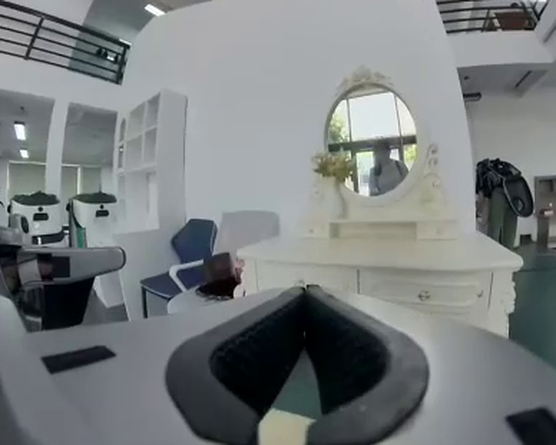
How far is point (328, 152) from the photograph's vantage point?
104.3cm

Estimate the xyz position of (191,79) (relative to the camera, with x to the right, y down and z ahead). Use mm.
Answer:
(-808, -1231, 1612)

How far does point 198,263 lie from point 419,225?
1.23 metres

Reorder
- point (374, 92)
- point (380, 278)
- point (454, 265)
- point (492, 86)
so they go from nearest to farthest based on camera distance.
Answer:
1. point (454, 265)
2. point (380, 278)
3. point (374, 92)
4. point (492, 86)

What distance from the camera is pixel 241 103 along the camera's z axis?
1.32 metres

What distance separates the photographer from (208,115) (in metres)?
1.50

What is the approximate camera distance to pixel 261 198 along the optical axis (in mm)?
1312

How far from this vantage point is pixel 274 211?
1276mm

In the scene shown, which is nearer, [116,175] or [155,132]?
[155,132]

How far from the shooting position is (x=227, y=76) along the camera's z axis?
1373mm

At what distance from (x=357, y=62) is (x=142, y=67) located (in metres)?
2.85

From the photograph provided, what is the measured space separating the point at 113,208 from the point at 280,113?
93.83 inches

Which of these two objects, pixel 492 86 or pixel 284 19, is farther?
pixel 492 86

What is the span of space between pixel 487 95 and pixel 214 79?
12.523 ft

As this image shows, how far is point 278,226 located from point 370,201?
55.4 cm

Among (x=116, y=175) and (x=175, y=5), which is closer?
(x=116, y=175)

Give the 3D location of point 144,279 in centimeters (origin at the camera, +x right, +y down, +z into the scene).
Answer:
(-94.0, 42.4, 144.0)

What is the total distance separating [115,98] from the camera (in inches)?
104.95

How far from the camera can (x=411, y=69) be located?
748 millimetres

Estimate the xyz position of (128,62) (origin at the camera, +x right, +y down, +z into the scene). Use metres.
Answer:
(-2.467, -2.382, 2.521)

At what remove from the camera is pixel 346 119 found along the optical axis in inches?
38.03

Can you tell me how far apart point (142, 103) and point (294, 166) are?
1676 millimetres

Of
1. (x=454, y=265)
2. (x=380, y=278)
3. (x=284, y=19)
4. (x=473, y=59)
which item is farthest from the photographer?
(x=473, y=59)
